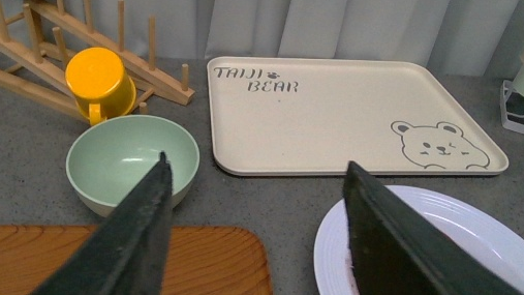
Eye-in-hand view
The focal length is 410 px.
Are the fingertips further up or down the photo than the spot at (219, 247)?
up
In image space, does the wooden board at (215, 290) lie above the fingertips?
no
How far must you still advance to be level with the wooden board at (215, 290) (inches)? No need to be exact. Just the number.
6
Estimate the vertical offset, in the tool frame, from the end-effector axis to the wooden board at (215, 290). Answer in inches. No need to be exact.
down: 10
